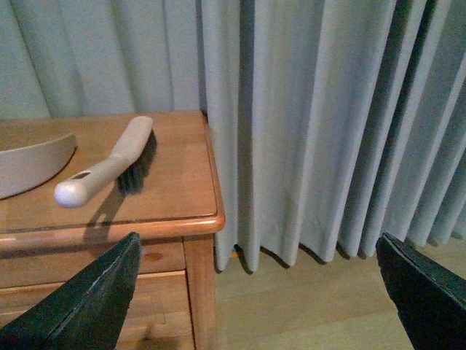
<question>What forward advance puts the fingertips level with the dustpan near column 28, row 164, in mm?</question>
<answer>about 245 millimetres</answer>
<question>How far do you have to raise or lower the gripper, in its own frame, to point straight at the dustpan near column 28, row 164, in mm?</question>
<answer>96 millimetres down</answer>
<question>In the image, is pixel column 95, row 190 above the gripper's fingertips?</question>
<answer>yes</answer>
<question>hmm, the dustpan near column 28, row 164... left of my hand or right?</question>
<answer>left</answer>
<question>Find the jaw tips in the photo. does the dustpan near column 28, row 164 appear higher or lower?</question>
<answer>higher</answer>
